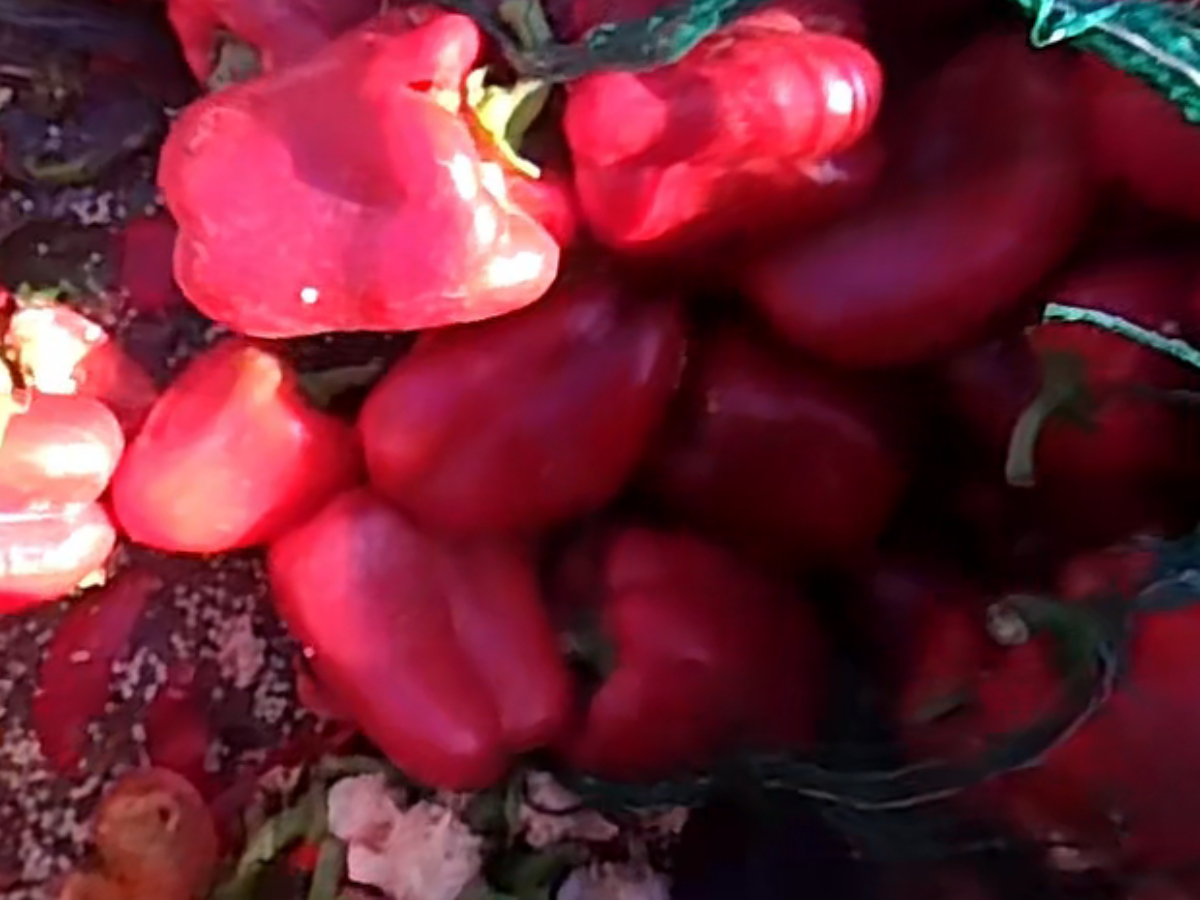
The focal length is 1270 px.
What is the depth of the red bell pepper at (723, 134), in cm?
37.9
